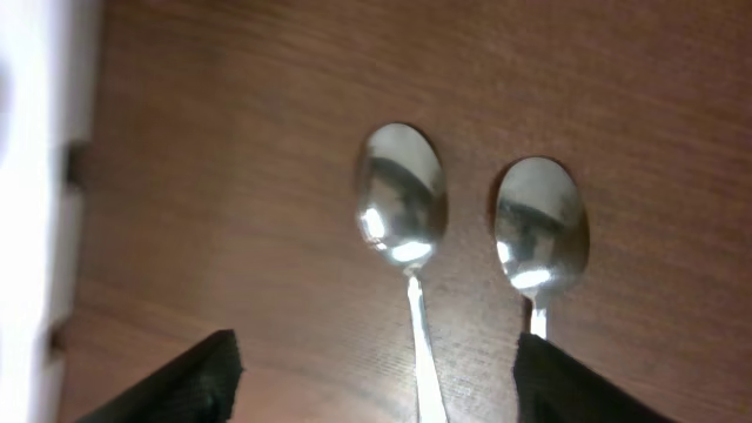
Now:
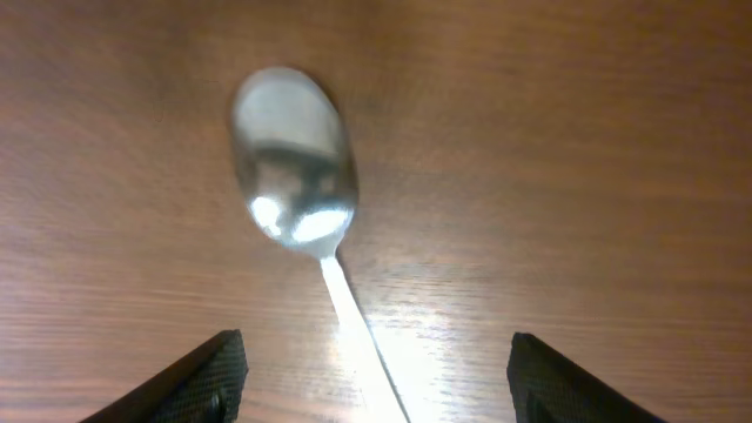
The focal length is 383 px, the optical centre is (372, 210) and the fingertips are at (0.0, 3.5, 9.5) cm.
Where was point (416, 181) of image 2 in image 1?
[619, 258]
